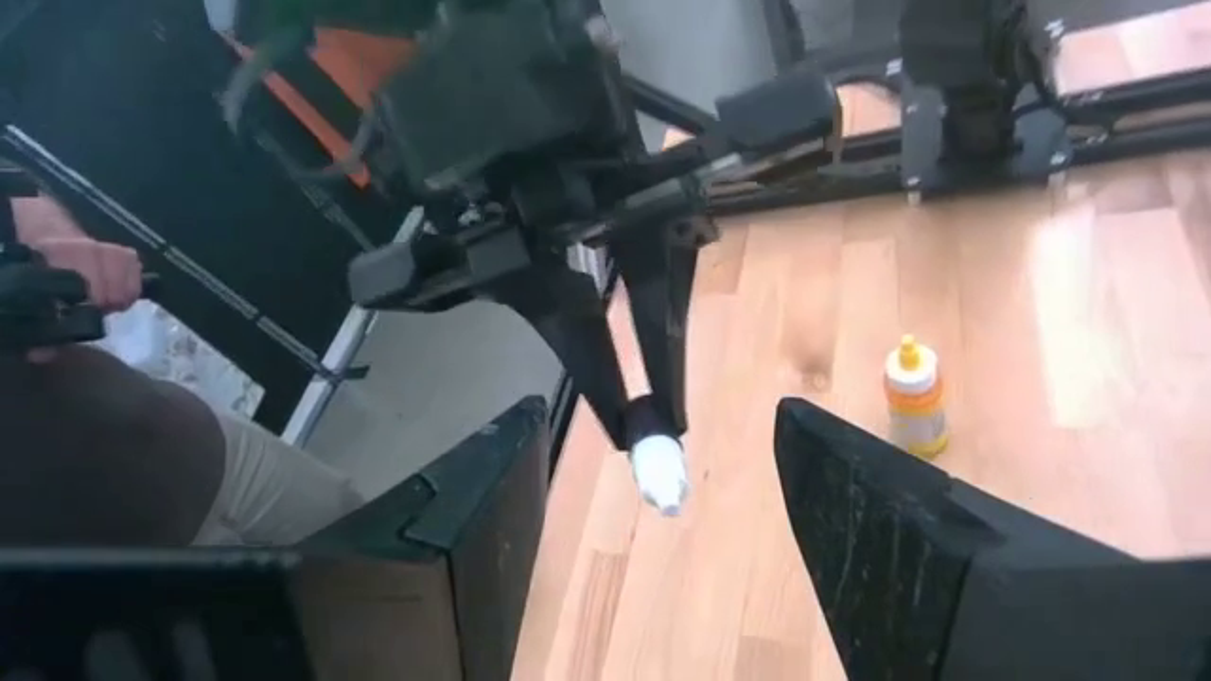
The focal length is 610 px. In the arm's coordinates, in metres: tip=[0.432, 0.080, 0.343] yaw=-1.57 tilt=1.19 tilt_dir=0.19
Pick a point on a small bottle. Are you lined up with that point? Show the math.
Small bottle: at (911, 369)
Spot straight below the gripper: below the image
Offset right in the image ≈ 0.082 m
Offset up in the image ≈ 0.181 m
Image right, in the arm's axes = (cos(yaw), sin(yaw)) = (cos(-1.57), sin(-1.57)) = (0.001, -1.000)
Image up, in the arm's axes = (-sin(yaw), cos(yaw)) = (1.000, 0.001)
Move = offset right × image right + offset up × image up = 0.082 × (0.001, -1.000) + 0.181 × (1.000, 0.001) = (0.181, -0.082) m
Goal = tip + move = (0.432, 0.080) + (0.181, -0.082) = (0.613, -0.002) m
Length of the move = √(0.181² + (-0.082)²) = 0.199 m
Lined up (within 0.02 m)? 0.199 ≥ 0.02, so no
